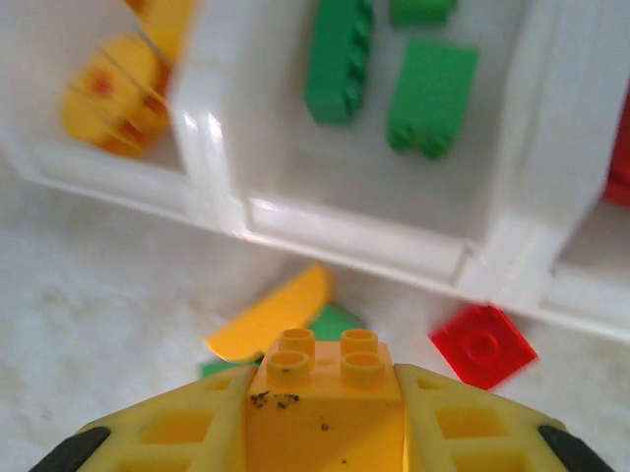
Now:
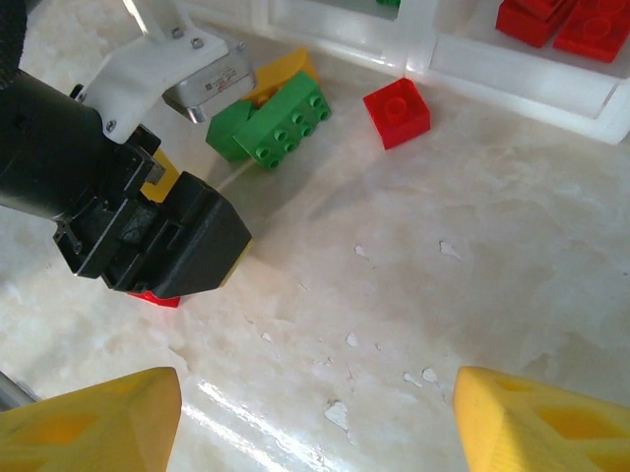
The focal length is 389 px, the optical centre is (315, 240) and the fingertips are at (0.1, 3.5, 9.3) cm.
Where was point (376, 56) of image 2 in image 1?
[446, 284]
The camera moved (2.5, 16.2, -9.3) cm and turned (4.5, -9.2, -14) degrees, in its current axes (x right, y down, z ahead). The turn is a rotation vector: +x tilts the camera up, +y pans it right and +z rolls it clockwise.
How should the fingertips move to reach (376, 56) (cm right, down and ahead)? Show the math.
Match in image 1: (446, 284)
Lens distortion: small
With the camera's turn undone = (446, 284) rotated by (-4.5, 9.2, 14) degrees = (502, 360)
Shift in y = 360 − 56 = 304 px
Pixels from centre = 360 − 240 = 120 px
Depth = (focal length × move down − pixels from centre × move ahead) / shift = (389 × 16.2 − 120 × (-9.3)) / 304 = (6301.8 − (-1116)) / 304 = 7417.8 / 304 = 24.4 cm
Right of the camera = (x − centre x) × depth / focal length = (376 − 315) × 24.4 / 389 = 3.8 cm
Down from the camera = (y − centre y) × depth / focal length = (56 − 240) × 24.4 / 389 = -11.5 cm
From the fingertips = (right, down, depth) − fingertips = (3.8, -11.5, 24.4) − (0.1, 3.5, 9.3) = (3.7, -15.0, 15.1) cm
Would the fingertips close on that exact spot? no
